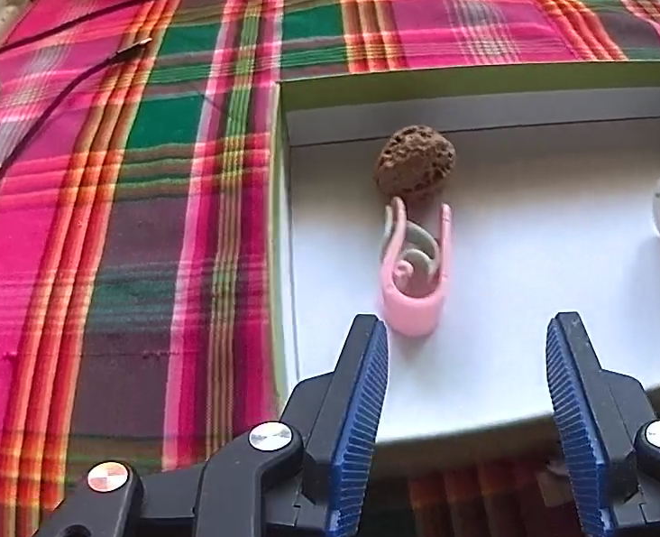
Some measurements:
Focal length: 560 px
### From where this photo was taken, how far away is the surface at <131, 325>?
Maybe 19.6 centimeters.

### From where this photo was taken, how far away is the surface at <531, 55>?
Maybe 27.1 centimeters.

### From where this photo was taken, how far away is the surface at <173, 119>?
Maybe 26.0 centimeters.

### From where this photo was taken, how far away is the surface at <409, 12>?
Maybe 30.0 centimeters.

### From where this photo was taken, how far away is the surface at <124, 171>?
Maybe 24.2 centimeters.

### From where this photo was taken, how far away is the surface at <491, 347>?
Maybe 17.5 centimeters.

